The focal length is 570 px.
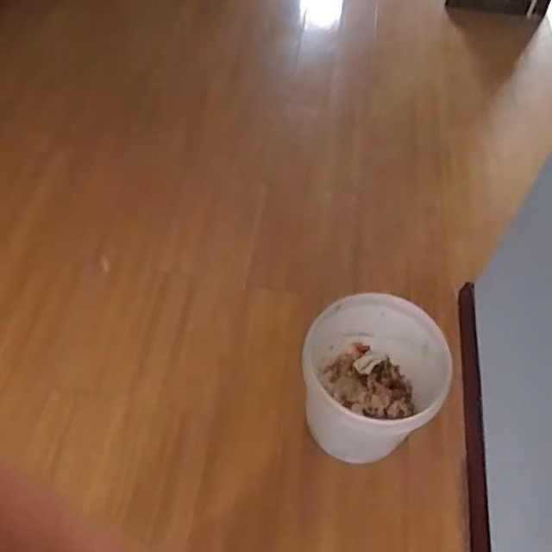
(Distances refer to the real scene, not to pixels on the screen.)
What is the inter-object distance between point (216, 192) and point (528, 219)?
994 mm

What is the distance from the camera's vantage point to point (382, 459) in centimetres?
133.8

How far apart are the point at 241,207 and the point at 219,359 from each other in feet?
1.780

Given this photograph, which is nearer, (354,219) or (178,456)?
(178,456)

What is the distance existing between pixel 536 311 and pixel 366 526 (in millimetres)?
610

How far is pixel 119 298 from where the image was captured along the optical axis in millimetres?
1647

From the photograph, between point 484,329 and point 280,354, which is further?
point 280,354

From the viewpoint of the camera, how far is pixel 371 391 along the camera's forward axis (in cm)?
136.9

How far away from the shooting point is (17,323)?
177.1 cm

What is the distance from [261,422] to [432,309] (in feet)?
2.044

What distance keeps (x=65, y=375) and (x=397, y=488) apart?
969 millimetres

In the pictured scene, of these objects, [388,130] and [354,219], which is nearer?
[354,219]

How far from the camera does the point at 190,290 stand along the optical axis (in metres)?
1.642

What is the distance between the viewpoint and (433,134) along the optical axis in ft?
6.928

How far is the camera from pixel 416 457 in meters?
1.332

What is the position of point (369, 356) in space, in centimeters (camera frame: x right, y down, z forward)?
(23.0, 19.8, 139.6)

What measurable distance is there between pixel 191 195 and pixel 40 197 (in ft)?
1.640

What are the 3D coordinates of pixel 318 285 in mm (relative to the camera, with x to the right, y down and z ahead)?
(127, 27, 1696)

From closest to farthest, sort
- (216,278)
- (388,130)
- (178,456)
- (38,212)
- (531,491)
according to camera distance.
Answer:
(531,491), (178,456), (216,278), (38,212), (388,130)

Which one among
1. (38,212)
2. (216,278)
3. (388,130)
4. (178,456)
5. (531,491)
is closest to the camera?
(531,491)

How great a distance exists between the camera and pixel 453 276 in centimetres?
167.7

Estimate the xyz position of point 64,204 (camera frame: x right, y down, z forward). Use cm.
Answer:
(-69.2, -23.3, 185.9)

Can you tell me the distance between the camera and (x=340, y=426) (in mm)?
1131
